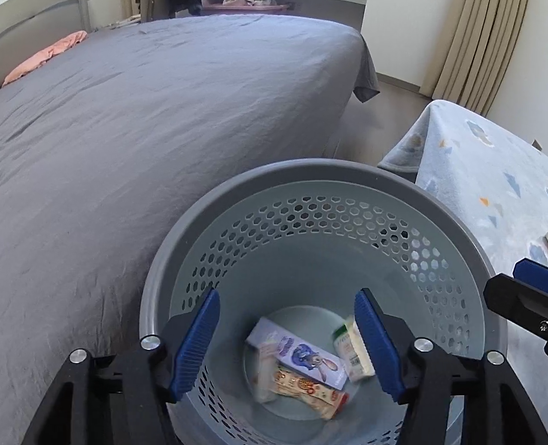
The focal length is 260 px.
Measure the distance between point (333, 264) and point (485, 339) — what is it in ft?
0.668

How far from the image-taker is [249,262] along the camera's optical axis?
0.276 metres

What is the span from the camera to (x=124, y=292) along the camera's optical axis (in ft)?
0.539

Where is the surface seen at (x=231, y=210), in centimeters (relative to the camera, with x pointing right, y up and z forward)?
(-3.5, 1.0, 21.7)

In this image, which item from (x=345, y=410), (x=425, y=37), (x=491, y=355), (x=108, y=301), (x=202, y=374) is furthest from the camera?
(x=425, y=37)

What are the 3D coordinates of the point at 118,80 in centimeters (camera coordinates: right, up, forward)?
(-27.5, 24.6, 35.2)

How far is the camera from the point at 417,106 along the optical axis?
1.474m

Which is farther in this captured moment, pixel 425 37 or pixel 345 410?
pixel 425 37

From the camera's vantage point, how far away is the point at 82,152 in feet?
0.724

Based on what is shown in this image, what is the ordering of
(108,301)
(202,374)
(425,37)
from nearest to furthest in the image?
(108,301), (202,374), (425,37)

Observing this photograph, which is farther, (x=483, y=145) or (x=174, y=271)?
(x=483, y=145)

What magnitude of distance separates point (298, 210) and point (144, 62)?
45.0cm

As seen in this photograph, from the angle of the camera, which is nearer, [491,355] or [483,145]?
[491,355]

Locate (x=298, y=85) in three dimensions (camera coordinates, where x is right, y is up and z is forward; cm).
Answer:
(3.7, 22.1, 38.3)

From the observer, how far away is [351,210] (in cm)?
25.9

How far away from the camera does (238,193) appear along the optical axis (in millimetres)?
213

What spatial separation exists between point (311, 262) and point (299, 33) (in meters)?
0.613

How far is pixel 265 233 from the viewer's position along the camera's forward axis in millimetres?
266

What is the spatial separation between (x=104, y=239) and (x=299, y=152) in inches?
13.48

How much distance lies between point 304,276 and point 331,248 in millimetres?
63

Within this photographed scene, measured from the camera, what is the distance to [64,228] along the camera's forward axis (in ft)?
0.543

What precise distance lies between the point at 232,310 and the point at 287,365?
0.394ft

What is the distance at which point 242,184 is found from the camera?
211mm
